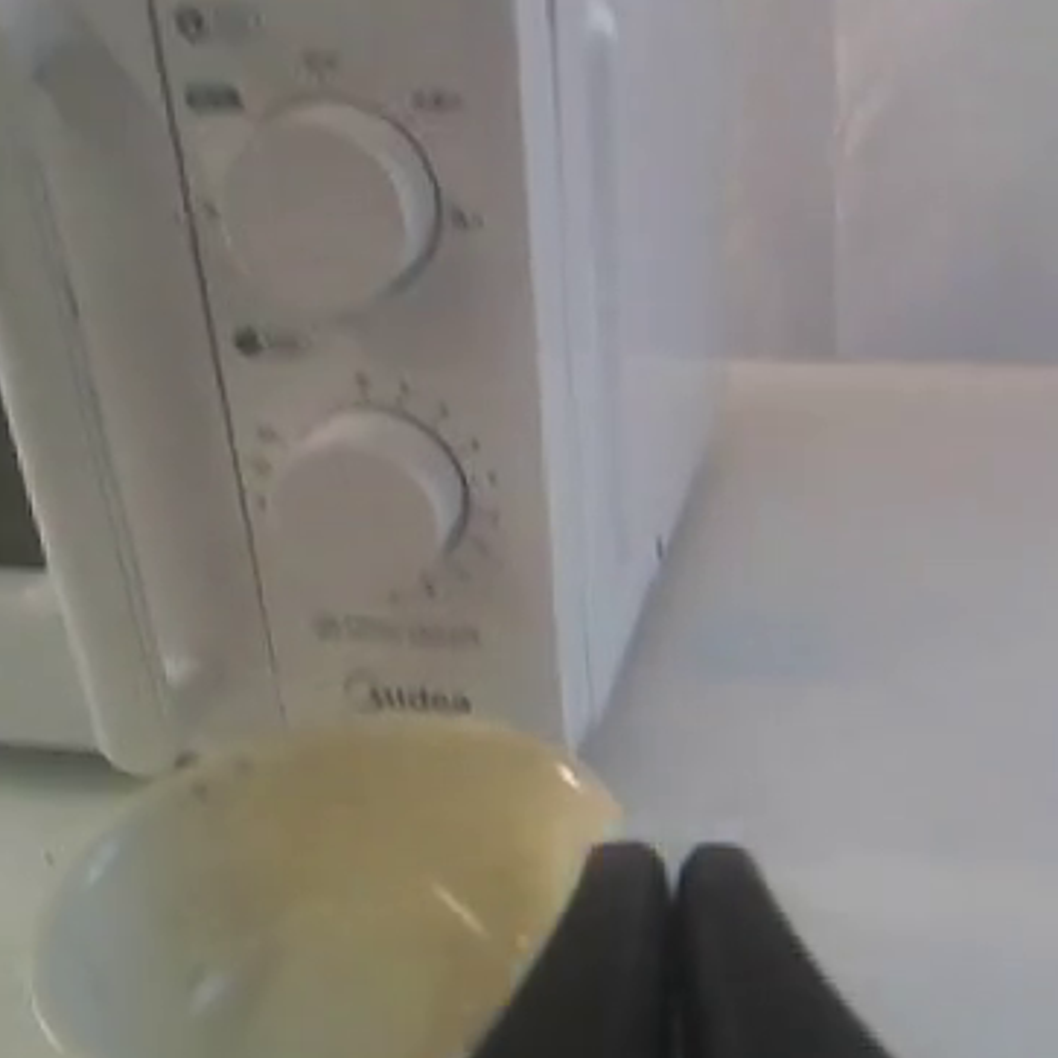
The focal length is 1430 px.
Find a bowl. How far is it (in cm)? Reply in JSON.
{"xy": [290, 939], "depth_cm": 36.8}
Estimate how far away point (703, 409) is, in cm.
65.1
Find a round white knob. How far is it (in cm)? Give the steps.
Pixel: (330, 193)
Opposite edges: (234, 254), (424, 159)
Span in pixels = √((424 - 234)² + (254 - 159)²) = 212 px
Real span ≈ 4.9 cm
Distance = focal length × real span / span in pixels = 1430 × 4.9 / 212 = 33.1 cm
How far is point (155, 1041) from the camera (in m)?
0.34
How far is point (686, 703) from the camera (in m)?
0.48
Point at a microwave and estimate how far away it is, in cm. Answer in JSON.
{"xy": [220, 310], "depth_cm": 33.7}
